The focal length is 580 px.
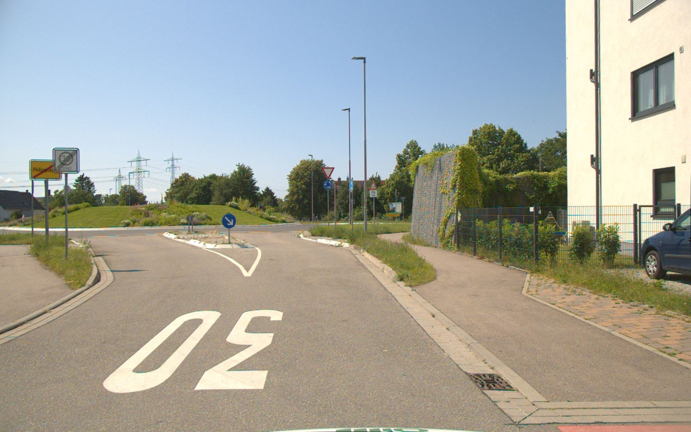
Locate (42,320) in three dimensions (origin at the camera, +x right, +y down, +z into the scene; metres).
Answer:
(-4.66, 1.56, 8.77)

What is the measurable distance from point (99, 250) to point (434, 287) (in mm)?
17845

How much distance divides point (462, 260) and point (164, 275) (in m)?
8.21

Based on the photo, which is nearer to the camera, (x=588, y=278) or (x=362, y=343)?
(x=362, y=343)

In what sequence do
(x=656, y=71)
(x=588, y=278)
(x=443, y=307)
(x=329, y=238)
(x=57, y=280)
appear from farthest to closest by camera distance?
(x=329, y=238) → (x=656, y=71) → (x=57, y=280) → (x=588, y=278) → (x=443, y=307)

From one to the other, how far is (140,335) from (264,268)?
765 centimetres

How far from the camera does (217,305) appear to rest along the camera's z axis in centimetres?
958

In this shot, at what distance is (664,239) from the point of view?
457 inches

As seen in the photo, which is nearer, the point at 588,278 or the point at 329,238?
the point at 588,278

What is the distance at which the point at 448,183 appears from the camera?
23.2 meters

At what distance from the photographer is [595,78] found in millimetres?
19862

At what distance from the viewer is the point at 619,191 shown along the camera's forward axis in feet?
60.0

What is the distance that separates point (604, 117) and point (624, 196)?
9.14 feet

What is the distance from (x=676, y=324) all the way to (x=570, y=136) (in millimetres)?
15287

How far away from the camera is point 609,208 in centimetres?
1893

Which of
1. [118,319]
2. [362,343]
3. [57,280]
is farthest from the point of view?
[57,280]

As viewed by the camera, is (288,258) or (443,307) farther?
(288,258)

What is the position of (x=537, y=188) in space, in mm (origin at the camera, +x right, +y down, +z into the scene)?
(13207, -1618, 41262)

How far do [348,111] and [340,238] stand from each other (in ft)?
51.3

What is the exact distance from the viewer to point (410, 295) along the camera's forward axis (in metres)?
10.6

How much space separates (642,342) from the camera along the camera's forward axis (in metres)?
6.89

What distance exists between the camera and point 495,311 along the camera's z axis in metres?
8.95

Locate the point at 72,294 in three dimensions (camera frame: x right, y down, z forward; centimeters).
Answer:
(-539, 152, 1125)
